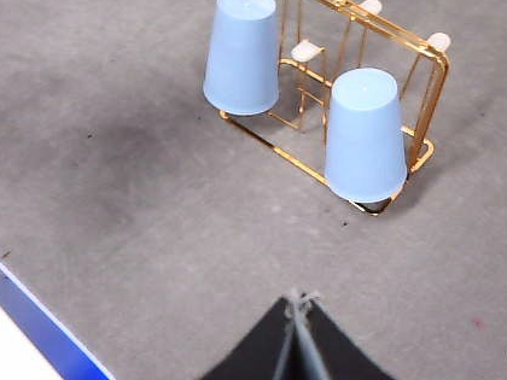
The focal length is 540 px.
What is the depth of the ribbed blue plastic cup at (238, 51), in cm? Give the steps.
True size ≈ 6.6 cm
Endpoints: (209, 51), (278, 51)
Size in the image = 278 - 209 = 69 px
Depth = focal length · true size / size in the image = 540 · 6.6 / 69 = 51.7 cm
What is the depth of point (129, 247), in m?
0.53
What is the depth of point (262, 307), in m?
0.50
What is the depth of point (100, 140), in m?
0.60
